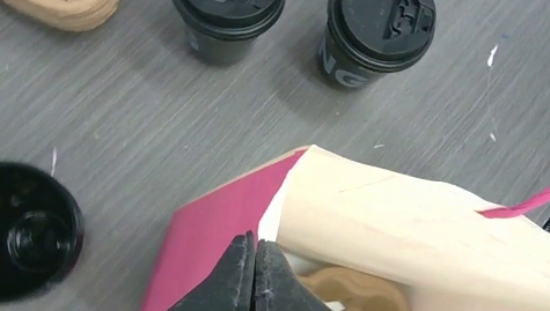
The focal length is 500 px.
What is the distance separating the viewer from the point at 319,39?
503mm

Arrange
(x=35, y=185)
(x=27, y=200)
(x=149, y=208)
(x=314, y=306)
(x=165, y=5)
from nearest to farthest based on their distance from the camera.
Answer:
(x=314, y=306)
(x=35, y=185)
(x=27, y=200)
(x=149, y=208)
(x=165, y=5)

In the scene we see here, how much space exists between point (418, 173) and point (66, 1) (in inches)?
13.95

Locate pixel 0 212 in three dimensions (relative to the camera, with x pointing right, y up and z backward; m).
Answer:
(-0.203, -0.042, -0.361)

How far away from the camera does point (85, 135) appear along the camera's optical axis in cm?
43.6

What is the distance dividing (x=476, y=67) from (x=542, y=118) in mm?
88

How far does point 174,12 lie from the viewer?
48.0 centimetres

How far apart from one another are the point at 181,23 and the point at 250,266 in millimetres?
402

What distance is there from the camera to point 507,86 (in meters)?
0.534

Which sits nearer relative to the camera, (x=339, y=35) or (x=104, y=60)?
(x=339, y=35)

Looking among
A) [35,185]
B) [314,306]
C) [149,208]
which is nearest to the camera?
[314,306]

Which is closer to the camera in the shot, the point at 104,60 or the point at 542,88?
the point at 104,60

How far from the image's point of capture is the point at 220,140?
45.9cm

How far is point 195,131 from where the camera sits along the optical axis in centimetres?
45.6

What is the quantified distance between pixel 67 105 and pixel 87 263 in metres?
0.140

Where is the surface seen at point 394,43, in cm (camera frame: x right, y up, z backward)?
(9.3, 8.7, -39.8)

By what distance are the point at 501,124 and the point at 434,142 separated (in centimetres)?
8.0

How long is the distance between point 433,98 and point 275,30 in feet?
0.568

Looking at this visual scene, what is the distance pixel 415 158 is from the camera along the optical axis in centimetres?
49.1

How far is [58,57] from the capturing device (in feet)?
1.470

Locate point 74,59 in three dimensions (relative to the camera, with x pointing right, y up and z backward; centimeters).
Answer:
(-18.1, 8.6, -45.1)

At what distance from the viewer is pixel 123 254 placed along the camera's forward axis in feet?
1.371

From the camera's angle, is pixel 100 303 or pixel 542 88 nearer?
pixel 100 303
